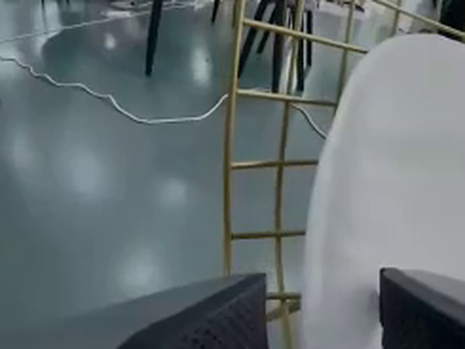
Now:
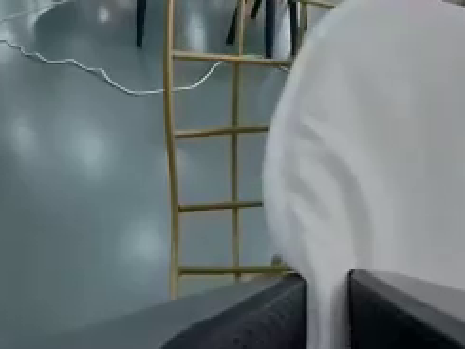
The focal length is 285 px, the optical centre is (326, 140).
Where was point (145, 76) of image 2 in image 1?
[154, 105]
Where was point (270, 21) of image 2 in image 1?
[277, 57]
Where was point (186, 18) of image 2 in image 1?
[192, 49]
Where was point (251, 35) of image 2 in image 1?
[256, 70]
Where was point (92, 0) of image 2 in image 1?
[100, 27]
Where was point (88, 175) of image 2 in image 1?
[88, 197]
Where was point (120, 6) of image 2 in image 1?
[128, 35]
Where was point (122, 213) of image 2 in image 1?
[122, 239]
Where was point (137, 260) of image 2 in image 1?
[130, 283]
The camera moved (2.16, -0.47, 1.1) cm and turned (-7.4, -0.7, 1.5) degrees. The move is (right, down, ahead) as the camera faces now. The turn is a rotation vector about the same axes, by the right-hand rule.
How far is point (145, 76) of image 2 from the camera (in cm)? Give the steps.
Match in image 1: (154, 105)
Lens distortion: too large to triangulate
Depth ≈ 98.8 cm
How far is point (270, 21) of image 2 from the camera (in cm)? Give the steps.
Match in image 1: (277, 57)
Lens distortion: too large to triangulate
Depth ≈ 116.0 cm
